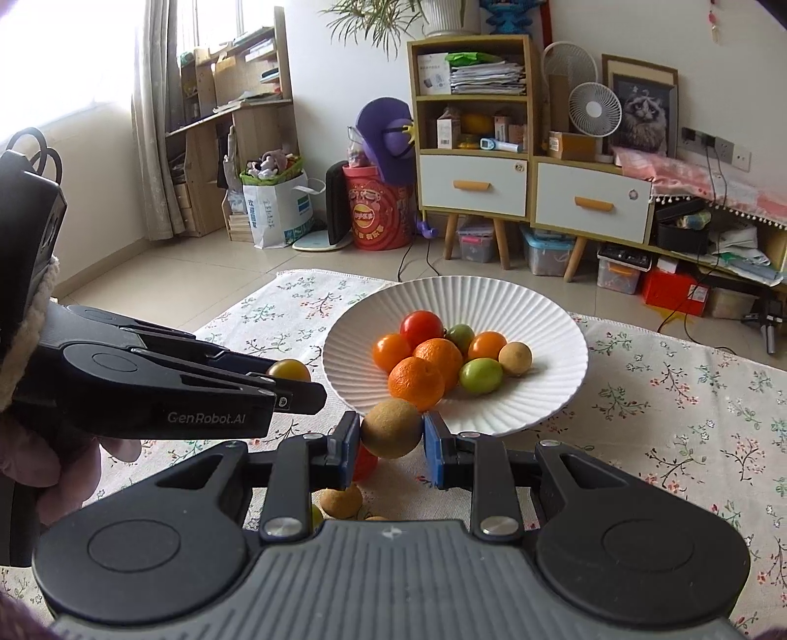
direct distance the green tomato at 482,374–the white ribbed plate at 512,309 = 98 mm
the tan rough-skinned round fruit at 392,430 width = 24 mm
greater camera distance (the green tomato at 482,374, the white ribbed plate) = The white ribbed plate
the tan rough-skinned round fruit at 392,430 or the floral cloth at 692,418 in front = The tan rough-skinned round fruit
